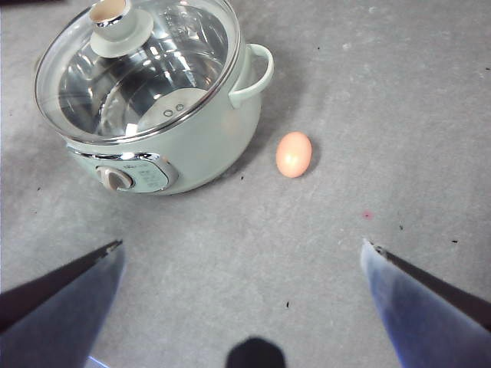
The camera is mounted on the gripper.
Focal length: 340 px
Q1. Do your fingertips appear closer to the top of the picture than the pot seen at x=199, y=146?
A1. No

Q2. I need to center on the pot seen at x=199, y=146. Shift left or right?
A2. Left

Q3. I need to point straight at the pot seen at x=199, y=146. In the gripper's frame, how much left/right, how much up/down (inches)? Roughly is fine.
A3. 2 inches left and 1 inch down

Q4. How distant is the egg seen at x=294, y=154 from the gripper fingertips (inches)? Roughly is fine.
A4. 11 inches

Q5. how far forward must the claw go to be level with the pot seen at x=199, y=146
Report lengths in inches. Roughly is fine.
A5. 9 inches

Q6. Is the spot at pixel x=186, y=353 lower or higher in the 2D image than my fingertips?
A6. Lower

